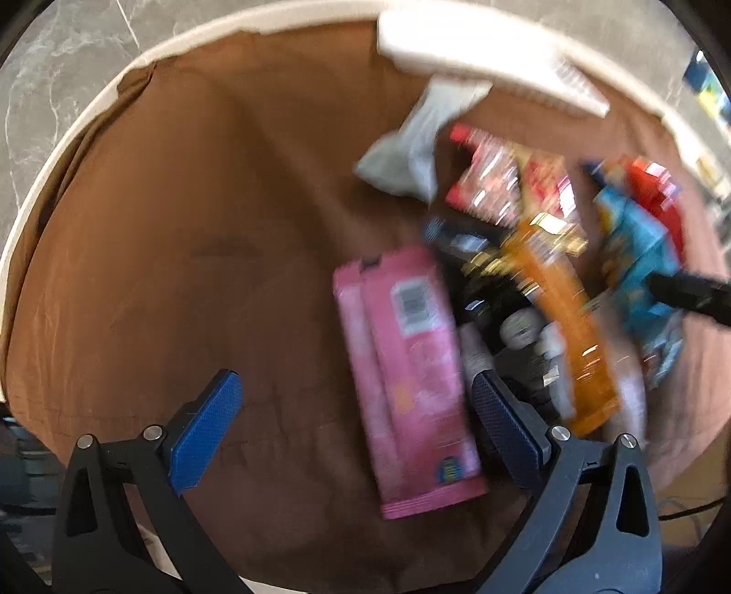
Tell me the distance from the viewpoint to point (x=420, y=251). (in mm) 137
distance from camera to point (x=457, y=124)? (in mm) 195
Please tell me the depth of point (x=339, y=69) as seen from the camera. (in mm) 231
